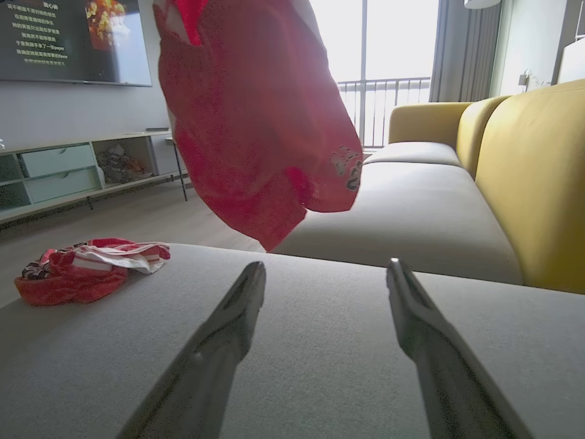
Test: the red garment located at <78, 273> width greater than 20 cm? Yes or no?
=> No
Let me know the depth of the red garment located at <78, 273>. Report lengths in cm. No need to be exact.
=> 40
